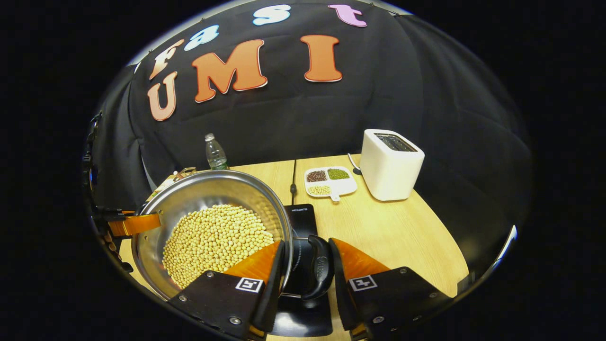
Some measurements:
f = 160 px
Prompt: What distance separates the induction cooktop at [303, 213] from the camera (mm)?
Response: 320 mm

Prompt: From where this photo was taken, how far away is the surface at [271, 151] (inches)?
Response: 28.0 in

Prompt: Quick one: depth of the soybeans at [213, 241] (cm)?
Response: 17.4 cm

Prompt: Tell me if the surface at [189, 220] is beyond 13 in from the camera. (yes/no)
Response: no

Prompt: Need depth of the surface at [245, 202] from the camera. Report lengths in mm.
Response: 223 mm

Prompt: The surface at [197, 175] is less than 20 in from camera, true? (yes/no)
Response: yes

